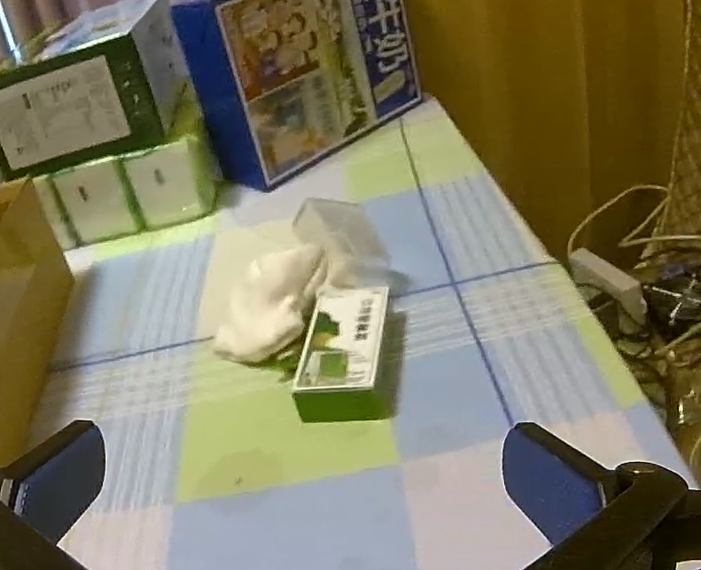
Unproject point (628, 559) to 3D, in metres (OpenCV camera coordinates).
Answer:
(0.034, 0.033, 0.070)

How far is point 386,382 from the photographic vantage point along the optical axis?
1.565 ft

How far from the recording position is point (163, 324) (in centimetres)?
58.5

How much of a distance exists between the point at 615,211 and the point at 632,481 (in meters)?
1.09

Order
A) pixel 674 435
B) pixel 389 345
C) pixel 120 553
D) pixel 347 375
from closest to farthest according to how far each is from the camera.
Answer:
1. pixel 120 553
2. pixel 347 375
3. pixel 389 345
4. pixel 674 435

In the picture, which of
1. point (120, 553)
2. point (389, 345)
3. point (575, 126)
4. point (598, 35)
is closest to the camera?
point (120, 553)

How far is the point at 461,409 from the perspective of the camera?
0.44 m

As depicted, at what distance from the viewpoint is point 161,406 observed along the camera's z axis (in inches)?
19.55

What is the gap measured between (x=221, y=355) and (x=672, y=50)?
2.904ft

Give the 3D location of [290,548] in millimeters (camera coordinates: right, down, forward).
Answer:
(-34, 156, 370)

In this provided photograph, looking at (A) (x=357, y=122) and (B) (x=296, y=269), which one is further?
(A) (x=357, y=122)

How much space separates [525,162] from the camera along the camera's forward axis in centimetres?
102.3

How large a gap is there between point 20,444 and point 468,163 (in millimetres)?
538

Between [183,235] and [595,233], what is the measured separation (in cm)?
72.1

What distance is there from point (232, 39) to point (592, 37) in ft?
1.90

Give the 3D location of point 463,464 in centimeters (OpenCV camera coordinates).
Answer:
(7.1, 11.1, 40.1)

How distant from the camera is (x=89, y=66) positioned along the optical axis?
0.63 meters

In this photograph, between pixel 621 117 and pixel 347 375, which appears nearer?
pixel 347 375

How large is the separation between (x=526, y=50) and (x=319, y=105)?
0.36 metres

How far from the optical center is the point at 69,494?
10.4cm

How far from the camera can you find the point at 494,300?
0.53 metres

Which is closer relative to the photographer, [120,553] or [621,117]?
[120,553]

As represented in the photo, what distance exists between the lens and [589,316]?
0.49m
